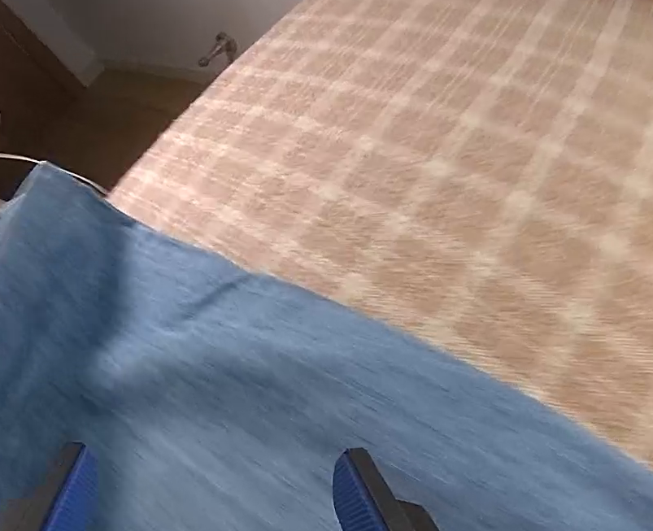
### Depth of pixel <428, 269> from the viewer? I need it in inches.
Depth: 8.7 in.

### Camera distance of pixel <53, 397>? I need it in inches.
Looks like 9.2 in.

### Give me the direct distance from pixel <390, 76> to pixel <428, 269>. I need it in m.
About 0.151 m apart.

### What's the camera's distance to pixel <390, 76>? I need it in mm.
Pixel <390, 76> sits about 309 mm away.

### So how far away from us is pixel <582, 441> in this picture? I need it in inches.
Looks like 6.0 in.

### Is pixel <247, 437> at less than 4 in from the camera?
No.

